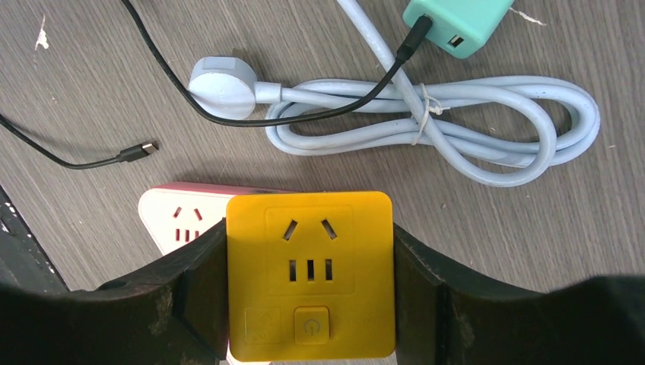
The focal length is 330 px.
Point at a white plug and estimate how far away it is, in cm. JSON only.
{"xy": [227, 90], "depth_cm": 17.1}
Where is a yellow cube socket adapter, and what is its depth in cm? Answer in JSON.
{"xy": [309, 241], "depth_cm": 11.5}
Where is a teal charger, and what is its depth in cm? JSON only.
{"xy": [466, 19], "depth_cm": 14.7}
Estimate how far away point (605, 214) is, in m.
0.20
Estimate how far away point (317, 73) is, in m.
0.20
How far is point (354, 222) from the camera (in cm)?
11.5
